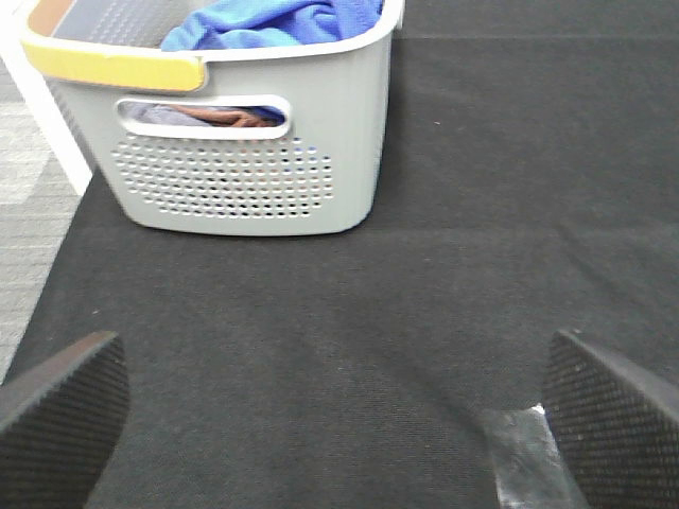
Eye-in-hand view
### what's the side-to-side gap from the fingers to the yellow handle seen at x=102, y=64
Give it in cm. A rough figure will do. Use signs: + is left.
+14

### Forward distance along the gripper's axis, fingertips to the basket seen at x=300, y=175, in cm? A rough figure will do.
29

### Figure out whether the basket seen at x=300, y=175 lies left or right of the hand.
left

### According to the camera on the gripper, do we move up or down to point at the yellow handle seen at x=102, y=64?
up

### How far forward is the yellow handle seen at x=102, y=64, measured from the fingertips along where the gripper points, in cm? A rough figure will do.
25

